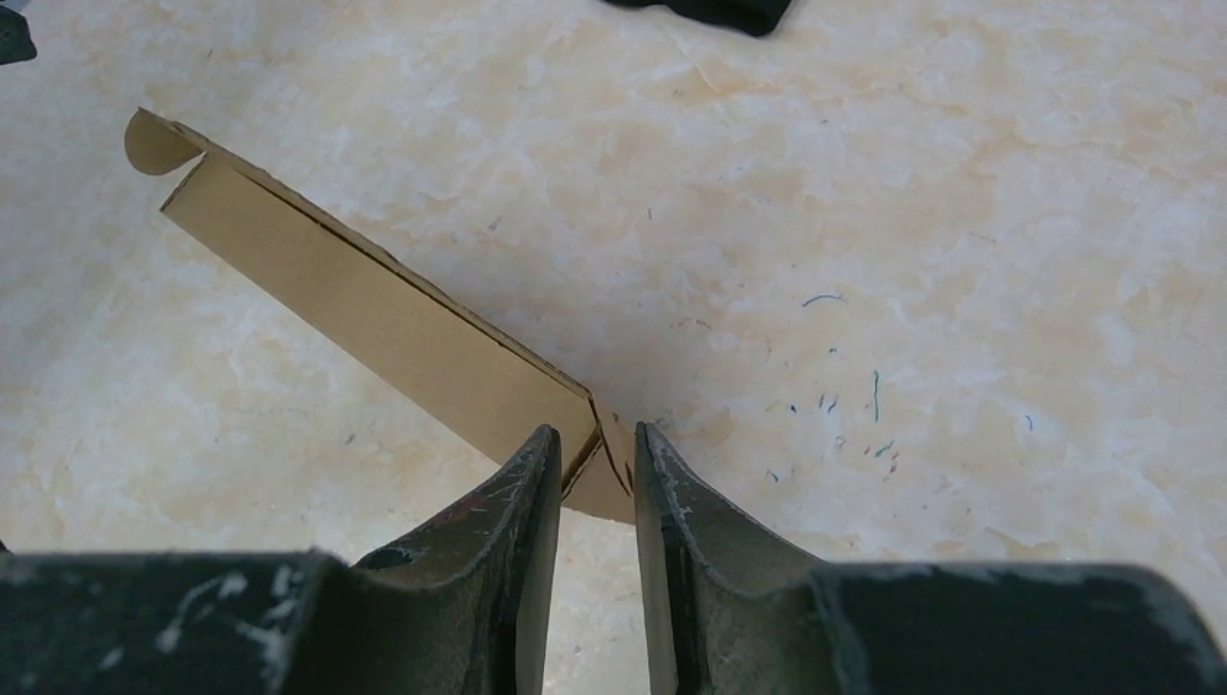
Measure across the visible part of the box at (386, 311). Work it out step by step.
Actual span ≈ 3.3 cm
Opposite edges: (356, 356), (413, 273)
Span in pixels = sqrt((413 - 356)^2 + (356 - 273)^2) = 101 px
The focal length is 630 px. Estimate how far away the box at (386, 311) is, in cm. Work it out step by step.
Depth = focal length * actual span / span in pixels = 630 * 3.3 / 101 = 20.6 cm
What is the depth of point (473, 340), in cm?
19.0
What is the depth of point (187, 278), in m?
0.396
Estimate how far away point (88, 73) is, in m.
0.479
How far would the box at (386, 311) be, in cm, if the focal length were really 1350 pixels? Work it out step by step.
Depth = focal length * actual span / span in pixels = 1350 * 3.3 / 101 = 44.1 cm
